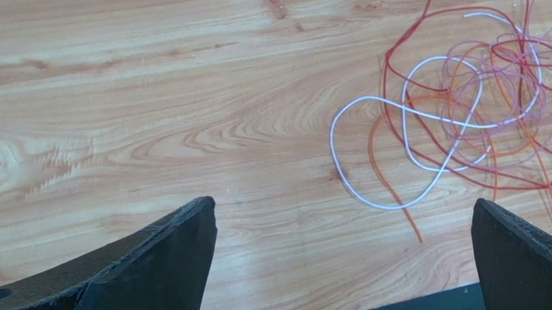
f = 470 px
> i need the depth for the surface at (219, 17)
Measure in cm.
44 cm
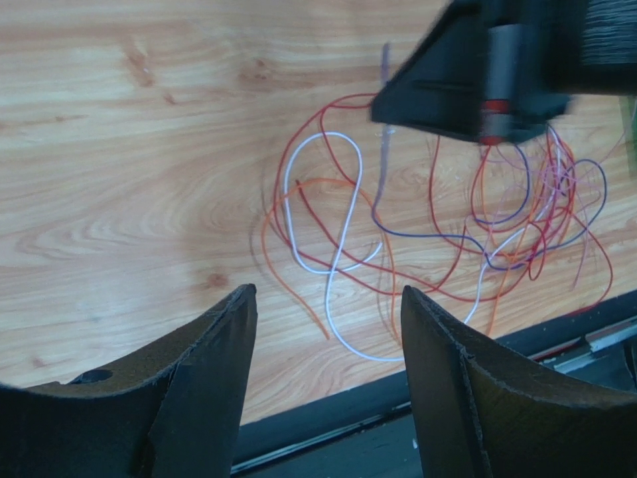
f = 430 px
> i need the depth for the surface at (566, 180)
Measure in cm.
45 cm
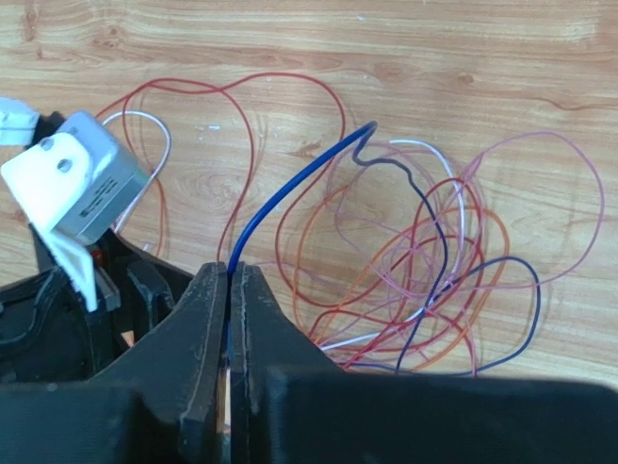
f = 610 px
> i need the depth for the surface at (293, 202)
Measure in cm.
43 cm
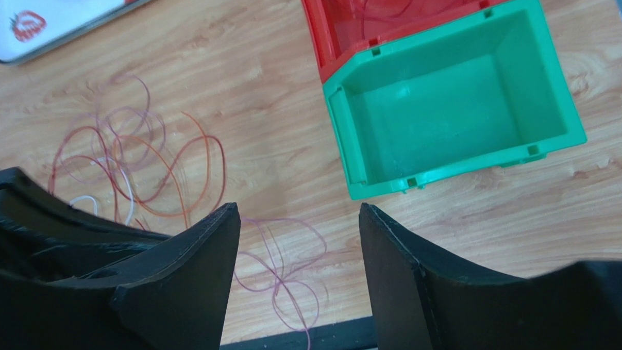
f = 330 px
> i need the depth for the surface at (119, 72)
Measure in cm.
43 cm
